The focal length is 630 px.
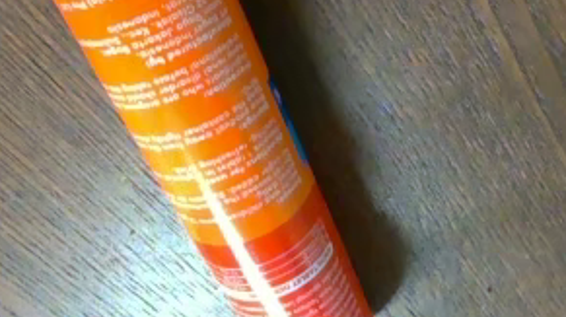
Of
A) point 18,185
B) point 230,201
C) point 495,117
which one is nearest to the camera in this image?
point 230,201

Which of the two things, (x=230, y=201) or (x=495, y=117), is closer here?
(x=230, y=201)

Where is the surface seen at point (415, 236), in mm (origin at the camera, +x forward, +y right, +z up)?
(159, 33, -19)

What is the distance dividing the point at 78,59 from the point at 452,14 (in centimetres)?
8.0

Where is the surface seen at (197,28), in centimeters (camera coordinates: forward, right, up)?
(9.9, -1.3, 2.1)

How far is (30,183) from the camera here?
0.519ft

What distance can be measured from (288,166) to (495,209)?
0.062 metres

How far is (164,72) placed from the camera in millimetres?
101

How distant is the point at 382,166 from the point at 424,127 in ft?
0.046

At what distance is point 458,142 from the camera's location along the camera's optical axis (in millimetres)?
142

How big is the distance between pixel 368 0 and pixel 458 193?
5.4 centimetres

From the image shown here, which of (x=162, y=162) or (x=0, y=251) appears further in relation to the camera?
(x=0, y=251)

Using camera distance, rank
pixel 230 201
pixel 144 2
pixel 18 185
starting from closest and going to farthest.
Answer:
pixel 144 2 < pixel 230 201 < pixel 18 185

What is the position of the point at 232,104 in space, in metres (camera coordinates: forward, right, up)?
(0.107, -0.008, 0.009)

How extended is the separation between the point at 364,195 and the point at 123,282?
72 mm

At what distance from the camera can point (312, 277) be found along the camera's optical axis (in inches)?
5.06

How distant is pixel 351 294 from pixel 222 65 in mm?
62

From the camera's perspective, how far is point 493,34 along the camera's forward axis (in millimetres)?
127

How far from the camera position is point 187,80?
0.335ft

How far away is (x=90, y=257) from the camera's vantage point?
17.1 cm

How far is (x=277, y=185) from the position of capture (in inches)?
4.61

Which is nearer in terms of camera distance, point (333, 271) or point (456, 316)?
point (333, 271)

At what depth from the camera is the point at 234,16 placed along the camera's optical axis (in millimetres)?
106
